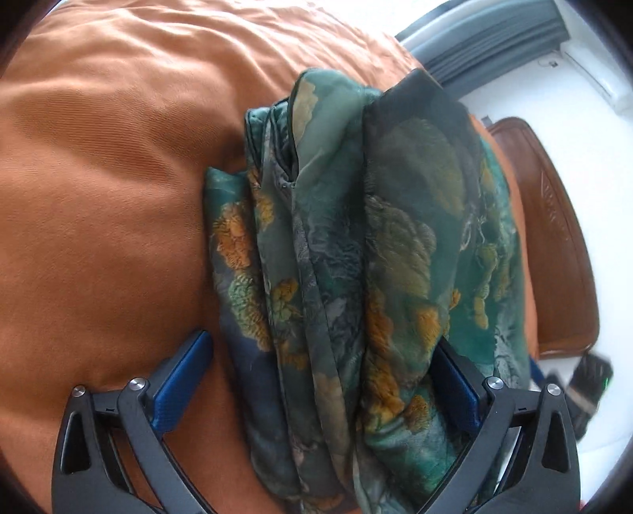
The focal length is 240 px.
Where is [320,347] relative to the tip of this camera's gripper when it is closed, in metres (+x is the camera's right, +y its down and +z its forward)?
(0.002, -0.005, -0.050)

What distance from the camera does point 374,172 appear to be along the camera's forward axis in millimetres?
81

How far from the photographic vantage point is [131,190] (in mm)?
74

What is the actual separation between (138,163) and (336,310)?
100mm

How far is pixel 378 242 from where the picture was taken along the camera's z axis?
8.1 cm

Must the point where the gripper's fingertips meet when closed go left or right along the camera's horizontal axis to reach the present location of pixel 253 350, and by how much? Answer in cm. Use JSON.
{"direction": "left", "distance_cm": 2.4}

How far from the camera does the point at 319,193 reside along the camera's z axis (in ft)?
0.288

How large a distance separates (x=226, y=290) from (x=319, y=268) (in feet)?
0.130

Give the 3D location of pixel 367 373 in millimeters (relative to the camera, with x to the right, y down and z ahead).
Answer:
(19, 41, 82)

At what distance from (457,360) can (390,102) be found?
0.339 feet

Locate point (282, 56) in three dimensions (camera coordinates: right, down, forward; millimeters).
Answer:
(-29, -190, 165)

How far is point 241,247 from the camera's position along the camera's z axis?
100mm

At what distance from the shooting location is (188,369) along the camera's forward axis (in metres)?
0.076

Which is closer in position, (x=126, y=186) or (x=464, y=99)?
(x=126, y=186)

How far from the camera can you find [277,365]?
3.66 inches

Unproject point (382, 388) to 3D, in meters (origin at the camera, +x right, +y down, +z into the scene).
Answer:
(0.025, 0.046, 0.078)

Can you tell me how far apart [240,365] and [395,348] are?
6.2 cm

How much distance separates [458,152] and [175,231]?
11.3 centimetres

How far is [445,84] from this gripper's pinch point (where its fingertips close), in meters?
2.680

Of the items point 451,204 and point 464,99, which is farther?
point 464,99

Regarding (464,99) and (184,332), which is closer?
(184,332)

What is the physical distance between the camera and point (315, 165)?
0.087 metres

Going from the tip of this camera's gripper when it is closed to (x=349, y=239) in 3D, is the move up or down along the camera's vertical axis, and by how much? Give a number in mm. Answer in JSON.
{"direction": "up", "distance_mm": 43}

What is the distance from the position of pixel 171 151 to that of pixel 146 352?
8.5cm

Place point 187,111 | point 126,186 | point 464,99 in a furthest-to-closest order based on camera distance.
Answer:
point 464,99 > point 187,111 > point 126,186

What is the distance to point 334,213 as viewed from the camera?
0.089 m

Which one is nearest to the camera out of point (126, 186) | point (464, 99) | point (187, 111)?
point (126, 186)
